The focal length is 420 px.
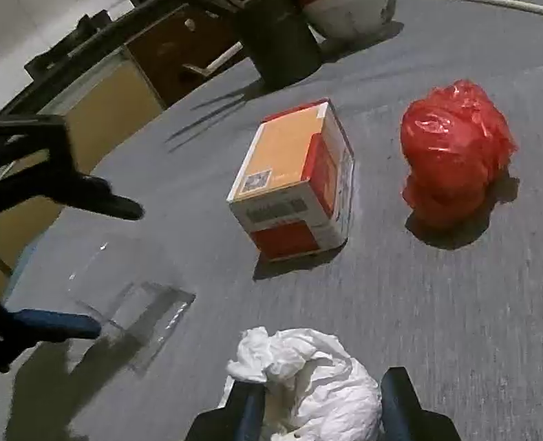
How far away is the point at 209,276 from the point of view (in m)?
0.255

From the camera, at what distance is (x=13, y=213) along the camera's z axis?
57.2cm

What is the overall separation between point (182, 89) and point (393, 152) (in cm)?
66.3

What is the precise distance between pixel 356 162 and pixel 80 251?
0.962 ft

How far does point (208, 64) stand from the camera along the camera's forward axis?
2.866 ft

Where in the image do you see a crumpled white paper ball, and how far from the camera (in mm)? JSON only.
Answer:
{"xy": [317, 420], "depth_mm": 105}

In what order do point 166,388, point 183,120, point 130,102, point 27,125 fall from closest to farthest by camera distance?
point 27,125 < point 166,388 < point 183,120 < point 130,102

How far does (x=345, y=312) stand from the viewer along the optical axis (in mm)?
183

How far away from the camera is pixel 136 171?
0.489 meters

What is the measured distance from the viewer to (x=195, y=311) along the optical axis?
23.8 cm

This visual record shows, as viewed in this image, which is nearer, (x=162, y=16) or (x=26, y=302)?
(x=26, y=302)

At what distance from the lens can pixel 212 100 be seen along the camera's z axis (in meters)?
0.559

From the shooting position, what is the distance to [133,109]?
74.6 centimetres

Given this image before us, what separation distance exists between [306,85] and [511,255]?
31.0cm

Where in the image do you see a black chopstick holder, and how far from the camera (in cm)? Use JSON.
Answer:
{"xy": [280, 34], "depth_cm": 41.7}

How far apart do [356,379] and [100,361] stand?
0.655 feet

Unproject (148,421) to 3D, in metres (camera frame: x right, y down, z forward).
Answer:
(-0.065, 0.099, 0.191)

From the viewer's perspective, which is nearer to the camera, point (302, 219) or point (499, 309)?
point (499, 309)

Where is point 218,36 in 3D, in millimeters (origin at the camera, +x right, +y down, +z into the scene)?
(-127, -419, 896)

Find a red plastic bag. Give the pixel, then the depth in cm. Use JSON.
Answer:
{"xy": [455, 151], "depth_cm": 16.4}
